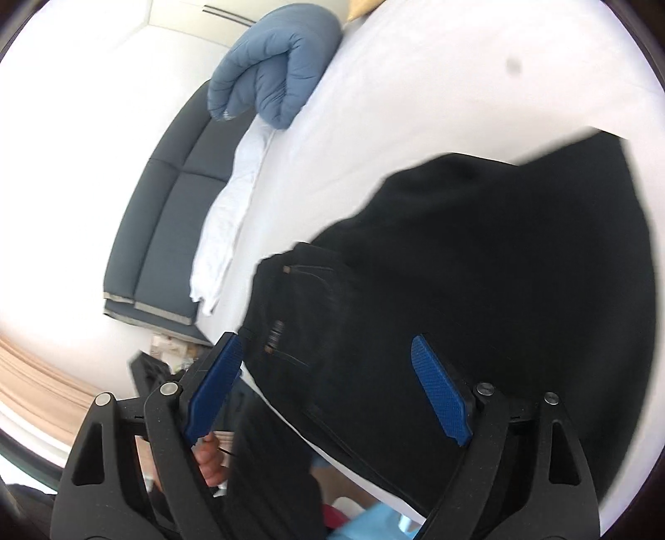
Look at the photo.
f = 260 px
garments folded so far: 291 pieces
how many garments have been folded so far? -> 291 pieces have been folded so far.
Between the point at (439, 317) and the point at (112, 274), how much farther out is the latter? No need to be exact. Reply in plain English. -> 46 inches farther.
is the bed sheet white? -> yes, the bed sheet is white.
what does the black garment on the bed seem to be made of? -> it seems to be made of fabric.
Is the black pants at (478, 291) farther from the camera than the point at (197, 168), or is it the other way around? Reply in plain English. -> The point at (197, 168), I'd say.
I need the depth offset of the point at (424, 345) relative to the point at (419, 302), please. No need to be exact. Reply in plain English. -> -3 inches, approximately.
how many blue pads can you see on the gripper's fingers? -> there are two blue pads.
